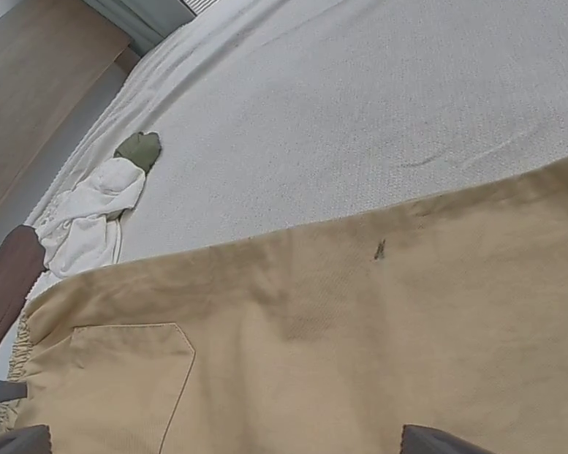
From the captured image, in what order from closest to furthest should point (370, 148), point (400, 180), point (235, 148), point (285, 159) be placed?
point (400, 180)
point (370, 148)
point (285, 159)
point (235, 148)

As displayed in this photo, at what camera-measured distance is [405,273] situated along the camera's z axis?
174mm

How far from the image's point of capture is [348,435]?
0.14 metres

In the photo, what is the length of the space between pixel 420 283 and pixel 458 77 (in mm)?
144

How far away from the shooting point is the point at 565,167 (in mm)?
138

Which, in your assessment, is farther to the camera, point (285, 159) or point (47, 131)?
point (47, 131)

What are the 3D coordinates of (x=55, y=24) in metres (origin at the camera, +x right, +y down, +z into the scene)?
(-0.757, -0.708, 1.061)

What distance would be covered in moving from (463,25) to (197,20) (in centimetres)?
104.4

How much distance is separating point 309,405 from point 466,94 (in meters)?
0.20

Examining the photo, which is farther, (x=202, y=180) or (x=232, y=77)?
(x=232, y=77)

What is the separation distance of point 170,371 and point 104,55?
1.32 m

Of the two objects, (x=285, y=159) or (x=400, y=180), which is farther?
(x=285, y=159)

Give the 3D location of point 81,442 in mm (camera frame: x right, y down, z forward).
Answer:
(-127, 140, 200)

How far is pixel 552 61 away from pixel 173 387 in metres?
0.30

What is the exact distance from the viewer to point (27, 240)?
55.5 cm

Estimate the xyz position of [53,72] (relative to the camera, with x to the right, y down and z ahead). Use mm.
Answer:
(-725, -510, 1035)

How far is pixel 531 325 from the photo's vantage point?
0.13 metres

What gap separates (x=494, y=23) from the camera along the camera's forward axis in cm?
23.6

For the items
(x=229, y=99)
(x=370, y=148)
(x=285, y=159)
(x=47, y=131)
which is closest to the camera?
(x=370, y=148)

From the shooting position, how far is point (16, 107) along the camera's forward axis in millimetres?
925

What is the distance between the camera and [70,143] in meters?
1.09

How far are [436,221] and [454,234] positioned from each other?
0.036ft

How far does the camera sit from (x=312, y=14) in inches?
17.93
